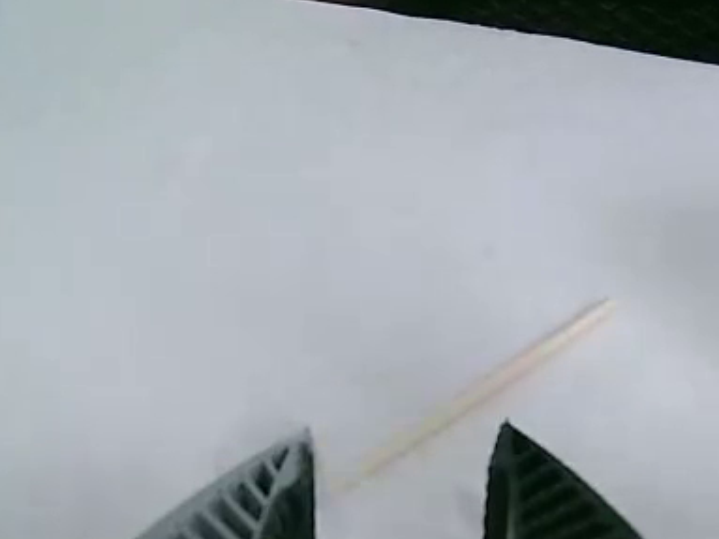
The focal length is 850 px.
What's the z-distance of the stray stick seen at x=483, y=389 from the camera?
277 millimetres.
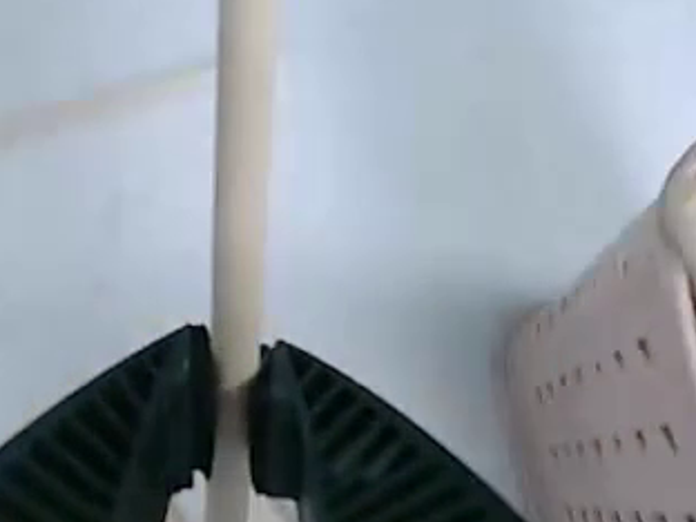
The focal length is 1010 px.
What's the z-distance of the wooden chopstick seen at x=239, y=43 from the camera?
118 millimetres.
